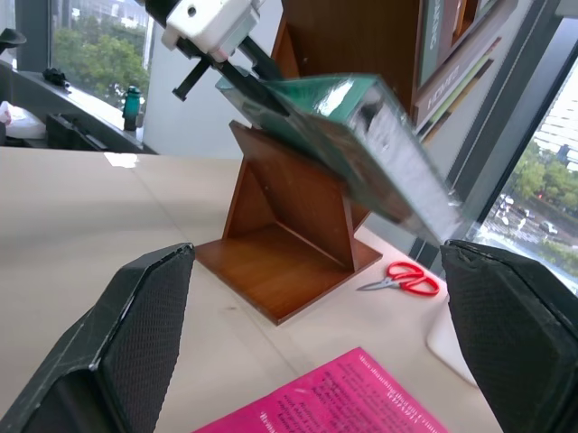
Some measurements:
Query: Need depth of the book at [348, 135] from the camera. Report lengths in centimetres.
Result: 23.9 centimetres
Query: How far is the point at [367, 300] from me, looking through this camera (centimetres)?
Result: 49.3 centimetres
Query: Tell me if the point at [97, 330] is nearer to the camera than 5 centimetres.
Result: no
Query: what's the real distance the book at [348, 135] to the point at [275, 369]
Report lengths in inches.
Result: 9.3 inches
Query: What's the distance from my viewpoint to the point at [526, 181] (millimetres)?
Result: 812 millimetres
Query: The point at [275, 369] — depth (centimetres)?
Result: 34.6 centimetres
